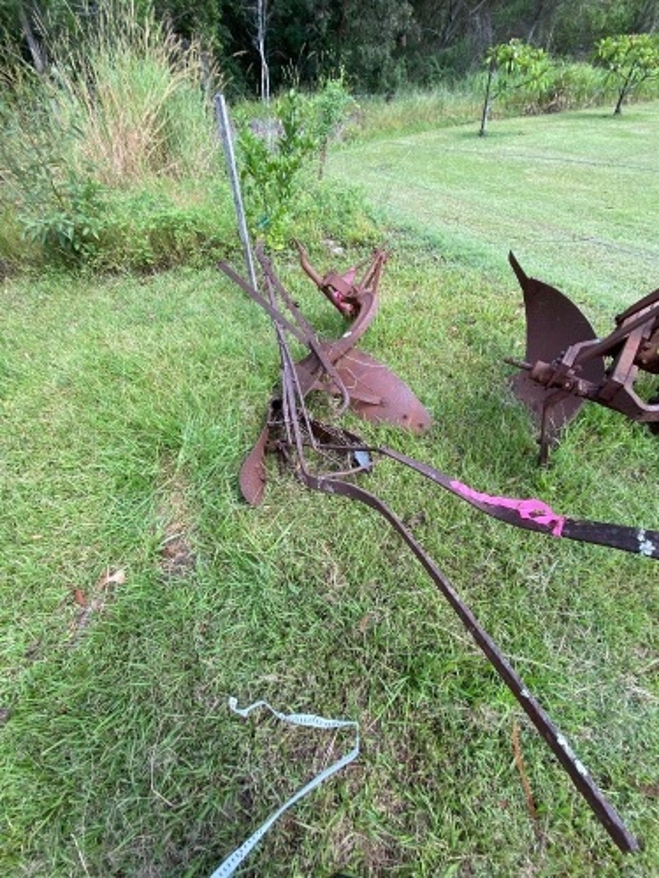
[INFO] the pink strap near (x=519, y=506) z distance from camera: 1.26 m
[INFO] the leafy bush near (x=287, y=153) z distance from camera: 3.26 m
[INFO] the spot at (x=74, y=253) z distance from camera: 3.24 m
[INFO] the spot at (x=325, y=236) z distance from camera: 3.61 m
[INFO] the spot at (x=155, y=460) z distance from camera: 1.88 m
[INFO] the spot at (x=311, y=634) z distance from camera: 1.42 m
